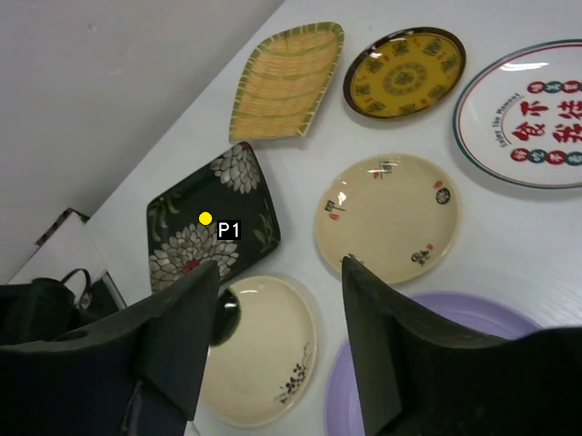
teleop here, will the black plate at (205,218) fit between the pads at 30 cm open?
Yes.
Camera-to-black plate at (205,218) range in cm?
49.1
